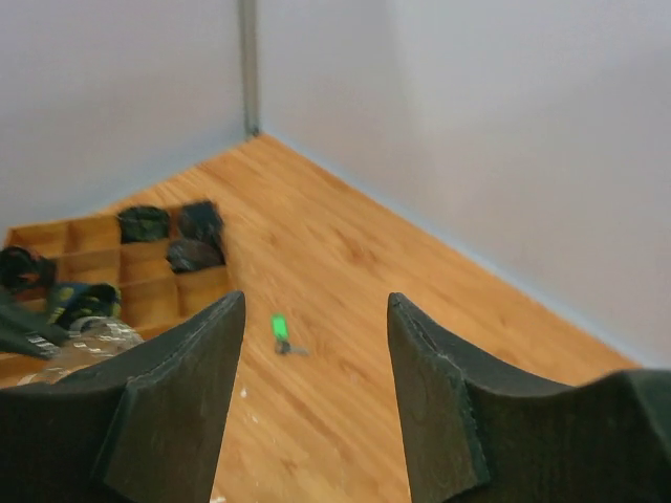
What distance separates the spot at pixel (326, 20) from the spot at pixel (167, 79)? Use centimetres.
33.8 centimetres
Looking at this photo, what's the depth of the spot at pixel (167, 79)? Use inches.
32.1 inches
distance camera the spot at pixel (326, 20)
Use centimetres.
75.3 centimetres
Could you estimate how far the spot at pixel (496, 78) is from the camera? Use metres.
0.608 metres
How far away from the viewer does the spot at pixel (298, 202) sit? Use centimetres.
86.0 centimetres
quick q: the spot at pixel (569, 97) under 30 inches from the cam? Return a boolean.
True
